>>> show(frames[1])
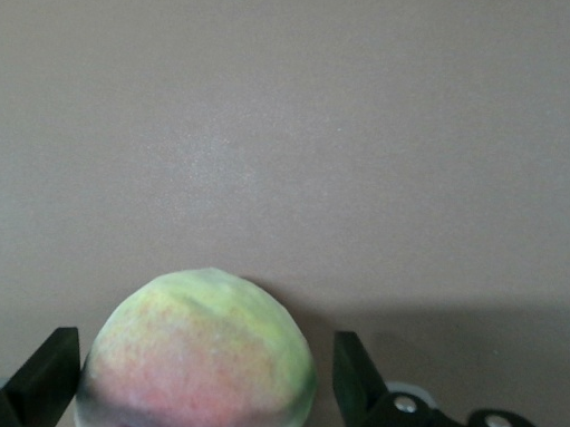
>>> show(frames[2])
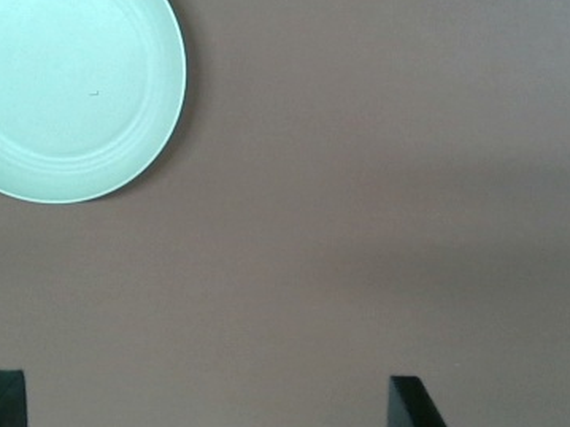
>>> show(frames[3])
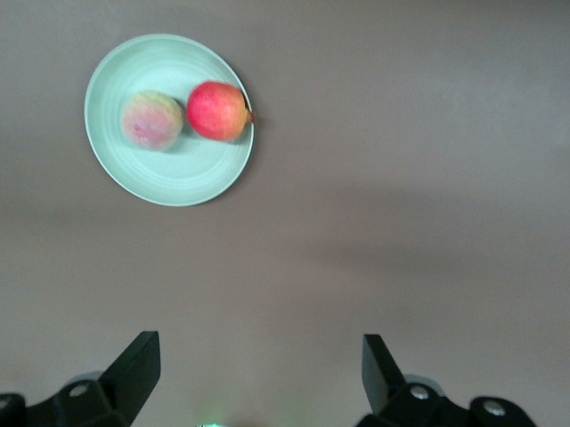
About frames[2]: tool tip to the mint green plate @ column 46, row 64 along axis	36.5 cm.
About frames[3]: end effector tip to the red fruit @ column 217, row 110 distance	32.4 cm.
